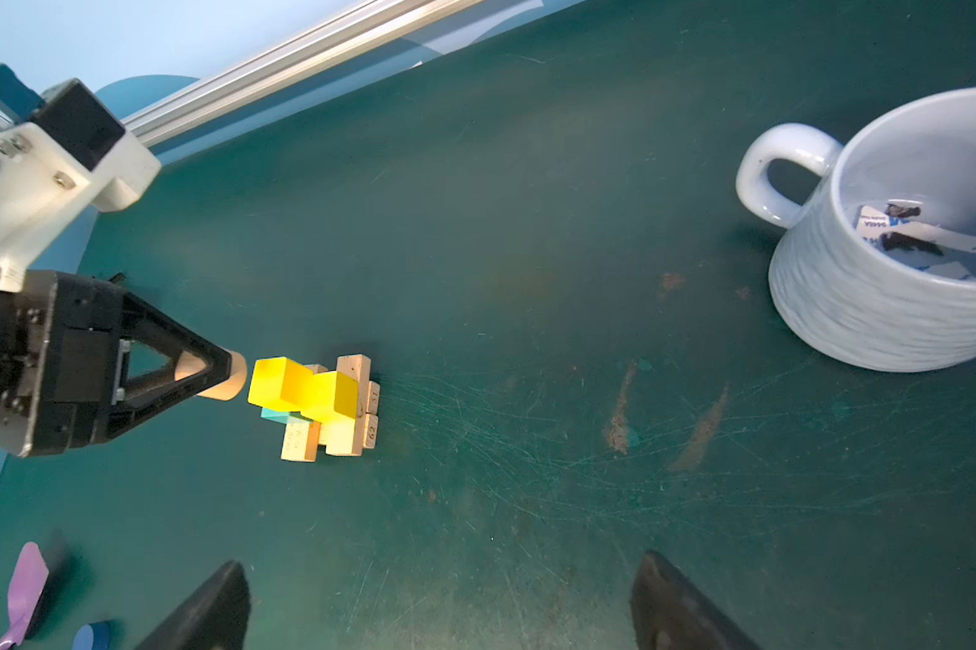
**Question:** What's the left-right separation from the fingertips to the pale mug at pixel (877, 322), in millimeters?
**Answer:** 212 to the right

**Question:** How far does the hand have to reach forward to get level with the pale mug, in millimeters?
**Answer:** 116

**Question:** Measure how far the pale mug sits above or below the gripper's centerline in the wrist view. I need it in millimeters.
**Answer:** 4 up

